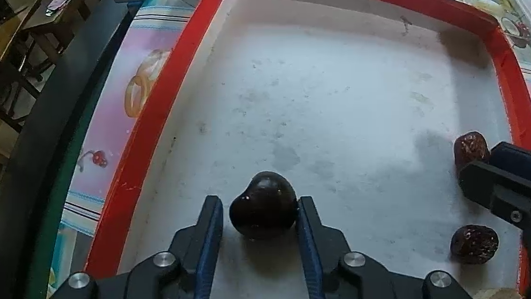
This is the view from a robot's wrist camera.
Q: I'm curious how wide the dark glossy fruit near [263, 211] is. Round it.
A: 0.03 meters
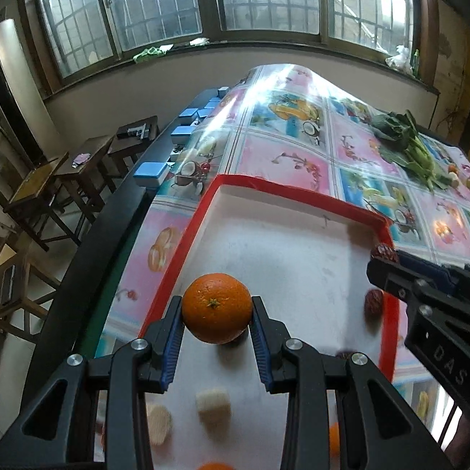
Q: I'm curious how wide the orange fruit near [216, 307] is. Round it.
A: 0.03 meters
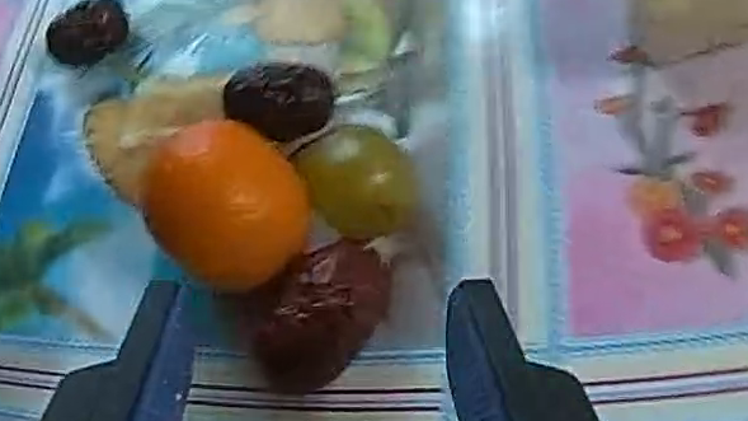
Q: I'm curious how wide the green grape near [356, 168] is. Round it.
A: 0.02 meters
